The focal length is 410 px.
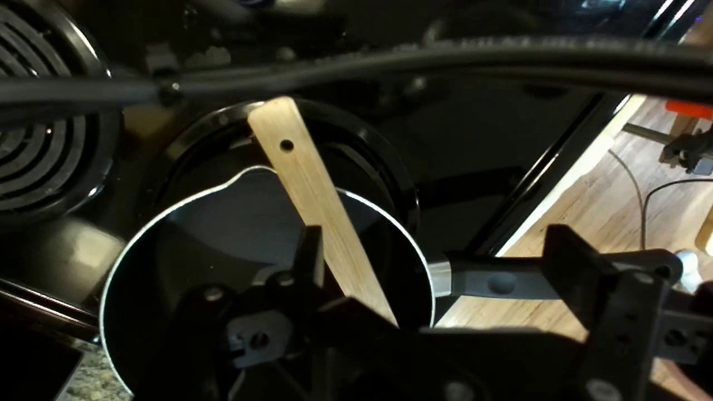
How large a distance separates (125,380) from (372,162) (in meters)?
0.234

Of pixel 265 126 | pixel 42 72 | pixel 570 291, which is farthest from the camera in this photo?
pixel 42 72

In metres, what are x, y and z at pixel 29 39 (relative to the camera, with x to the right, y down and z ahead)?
(-0.207, -0.102, 0.257)

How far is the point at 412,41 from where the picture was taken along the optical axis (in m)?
0.307

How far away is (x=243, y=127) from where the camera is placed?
1.010 ft

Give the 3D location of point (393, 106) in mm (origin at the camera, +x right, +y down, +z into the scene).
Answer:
(27, -76, 323)

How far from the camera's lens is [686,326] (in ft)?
0.365

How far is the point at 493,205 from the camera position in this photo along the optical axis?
370 millimetres

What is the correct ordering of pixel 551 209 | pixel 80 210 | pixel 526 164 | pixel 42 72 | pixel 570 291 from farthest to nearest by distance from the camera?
pixel 551 209 > pixel 526 164 > pixel 80 210 > pixel 42 72 > pixel 570 291

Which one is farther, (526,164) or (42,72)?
(526,164)

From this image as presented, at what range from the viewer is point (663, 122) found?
1.320 metres

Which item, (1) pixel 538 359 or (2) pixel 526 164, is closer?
(1) pixel 538 359

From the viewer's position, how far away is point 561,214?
1.509m

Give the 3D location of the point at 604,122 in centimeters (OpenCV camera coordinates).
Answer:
(21.1, -6.9, 35.3)

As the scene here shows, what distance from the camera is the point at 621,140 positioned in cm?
143.0

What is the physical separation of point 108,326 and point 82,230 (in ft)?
0.354

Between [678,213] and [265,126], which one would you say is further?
[678,213]

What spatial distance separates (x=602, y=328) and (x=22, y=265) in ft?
1.297

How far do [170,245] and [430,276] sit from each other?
20.0 cm

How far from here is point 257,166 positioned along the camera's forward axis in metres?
0.248

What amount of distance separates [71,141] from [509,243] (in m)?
0.368

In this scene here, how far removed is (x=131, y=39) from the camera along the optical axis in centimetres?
27.7

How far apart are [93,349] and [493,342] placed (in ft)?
1.459
